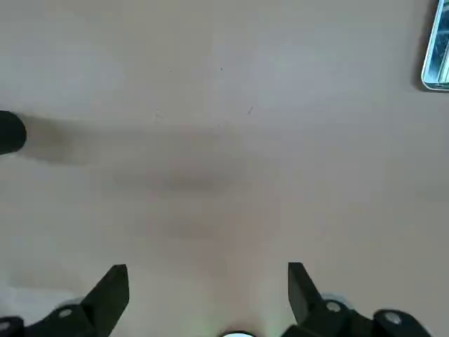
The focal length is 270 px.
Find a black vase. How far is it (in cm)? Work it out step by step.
Location: (12, 131)
Edge pixels: (13, 113), (13, 152)
Size in the image = 152 - 113 = 39 px
Real size: about 8.4 cm
Distance = focal length * real size / size in the image = 270 * 8.4 / 39 = 58.2 cm
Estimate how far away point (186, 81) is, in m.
0.548
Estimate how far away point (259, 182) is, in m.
0.586
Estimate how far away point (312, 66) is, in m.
0.522
